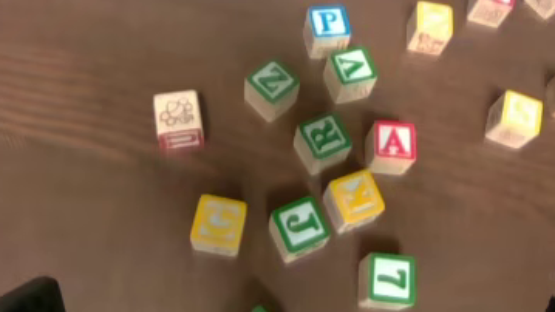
**To find the yellow block near [521, 107] in a copy of this photo flipped top-to-bottom, should you look on the right or left?**
right

**Would it be a mistake to describe the green-framed cube near [271, 82] as being to the right of the yellow block near [521, 107] in this photo?**
yes

